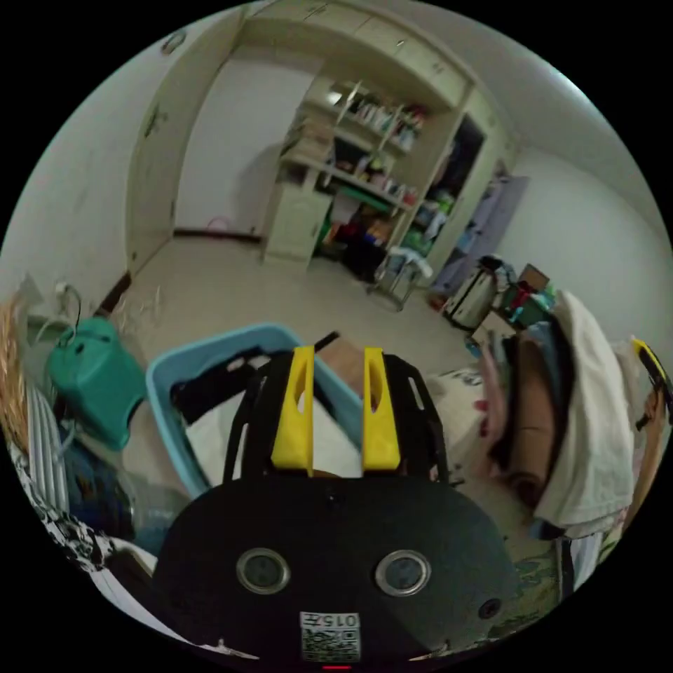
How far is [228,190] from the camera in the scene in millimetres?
1254

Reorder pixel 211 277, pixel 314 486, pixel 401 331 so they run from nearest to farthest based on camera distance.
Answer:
pixel 314 486 < pixel 211 277 < pixel 401 331

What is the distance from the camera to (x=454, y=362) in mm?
1477

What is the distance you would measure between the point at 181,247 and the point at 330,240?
4.570 ft

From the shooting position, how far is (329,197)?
1.290 metres

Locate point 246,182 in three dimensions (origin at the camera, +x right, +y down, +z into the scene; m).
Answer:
(-0.806, -1.396, 1.265)

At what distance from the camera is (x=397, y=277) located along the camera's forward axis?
1917 mm

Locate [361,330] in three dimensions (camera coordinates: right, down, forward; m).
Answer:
(0.152, -0.082, 1.309)

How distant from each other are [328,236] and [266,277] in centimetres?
76.3

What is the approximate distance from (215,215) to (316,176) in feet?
3.238

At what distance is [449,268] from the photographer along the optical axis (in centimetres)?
237.4

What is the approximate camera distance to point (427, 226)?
1.676 metres

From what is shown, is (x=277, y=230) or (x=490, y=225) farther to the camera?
(x=490, y=225)

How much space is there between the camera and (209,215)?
1.341 meters

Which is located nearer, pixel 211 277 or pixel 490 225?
pixel 211 277

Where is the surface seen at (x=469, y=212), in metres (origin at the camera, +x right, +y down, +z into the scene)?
(1.460, -1.458, 1.620)

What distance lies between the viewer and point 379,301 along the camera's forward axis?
5.708ft

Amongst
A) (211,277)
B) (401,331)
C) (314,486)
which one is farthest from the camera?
(401,331)

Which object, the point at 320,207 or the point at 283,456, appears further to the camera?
the point at 320,207

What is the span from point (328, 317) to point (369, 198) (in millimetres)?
1104

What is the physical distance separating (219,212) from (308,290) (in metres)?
1.183

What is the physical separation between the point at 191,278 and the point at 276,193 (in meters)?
0.942

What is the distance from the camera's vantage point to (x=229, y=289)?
111.2cm
